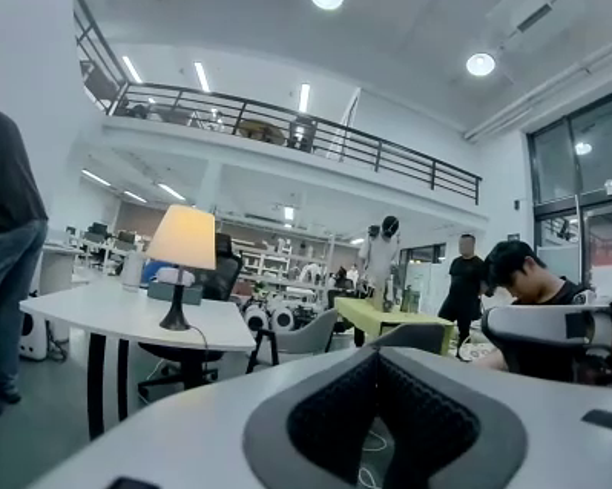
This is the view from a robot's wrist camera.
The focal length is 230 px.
Q1. camera to the lamp at [183, 252] distance pls
[1] 0.66 m
[2] 0.34 m
[3] 1.27 m
A1. [1] 0.66 m

Q2. What's the spatial distance between the spot at pixel [476, 120] and the lamp at [183, 252]?
[1] 6.31 m
[2] 13.10 m
A2. [1] 6.31 m

Q3. What's the distance from my viewpoint to the spot at pixel [476, 120]?
[1] 2.36 m
[2] 4.13 m
A3. [2] 4.13 m

Q4. How far into the scene is the spot at pixel [566, 82], counting from the camera?
[1] 1.76 m
[2] 3.29 m
A4. [1] 1.76 m

Q5. Which is closer to where the photo was taken from, the spot at pixel [293, 78] or the spot at pixel [548, 141]?
[1] the spot at pixel [293, 78]
[2] the spot at pixel [548, 141]
A5. [2] the spot at pixel [548, 141]

Q6. If you stretched a string from the spot at pixel [566, 82] straight to the spot at pixel [293, 78], how long would it be?
[1] 5.51 m
[2] 3.03 m
[3] 10.04 m
A6. [1] 5.51 m

